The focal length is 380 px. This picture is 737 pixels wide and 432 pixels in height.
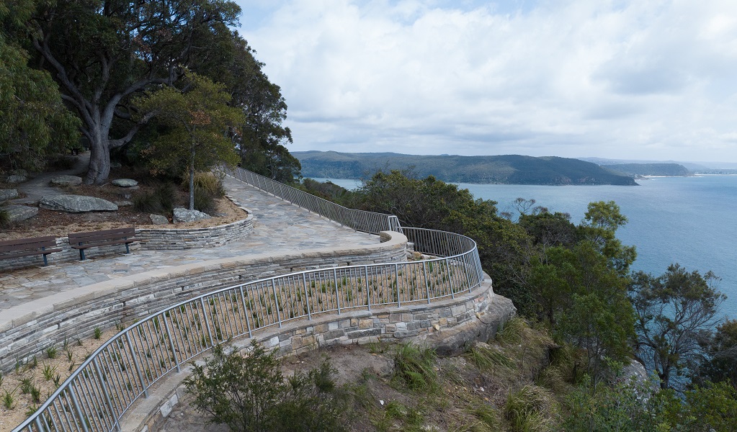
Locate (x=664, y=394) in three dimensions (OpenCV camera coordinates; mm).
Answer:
(3704, 2240, 4746)

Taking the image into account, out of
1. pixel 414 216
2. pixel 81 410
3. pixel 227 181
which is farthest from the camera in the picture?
pixel 227 181

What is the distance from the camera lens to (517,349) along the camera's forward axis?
8.38 metres

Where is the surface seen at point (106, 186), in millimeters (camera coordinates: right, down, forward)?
(-9655, -1101, 13969)

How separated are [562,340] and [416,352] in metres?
4.94

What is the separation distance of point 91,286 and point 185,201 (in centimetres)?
854

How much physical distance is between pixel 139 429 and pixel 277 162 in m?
33.9

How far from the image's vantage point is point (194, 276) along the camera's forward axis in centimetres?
737

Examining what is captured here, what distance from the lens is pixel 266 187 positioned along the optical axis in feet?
71.6

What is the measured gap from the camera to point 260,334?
5.76 m

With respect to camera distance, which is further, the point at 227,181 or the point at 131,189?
the point at 227,181

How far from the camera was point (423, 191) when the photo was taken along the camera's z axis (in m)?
19.3

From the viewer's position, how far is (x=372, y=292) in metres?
7.77

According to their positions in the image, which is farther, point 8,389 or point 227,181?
point 227,181

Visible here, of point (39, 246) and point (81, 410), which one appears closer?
point (81, 410)

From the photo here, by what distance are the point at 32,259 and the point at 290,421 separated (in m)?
8.14

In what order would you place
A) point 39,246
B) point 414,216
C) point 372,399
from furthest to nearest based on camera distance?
point 414,216 > point 39,246 > point 372,399

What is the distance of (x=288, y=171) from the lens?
36.5 meters

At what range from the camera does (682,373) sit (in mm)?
20125

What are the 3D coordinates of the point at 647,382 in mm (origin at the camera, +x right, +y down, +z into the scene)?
(3247, 1942, 4418)

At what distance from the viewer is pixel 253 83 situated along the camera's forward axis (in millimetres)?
28031

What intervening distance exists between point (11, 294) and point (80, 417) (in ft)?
15.9

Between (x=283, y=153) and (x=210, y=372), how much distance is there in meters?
32.9
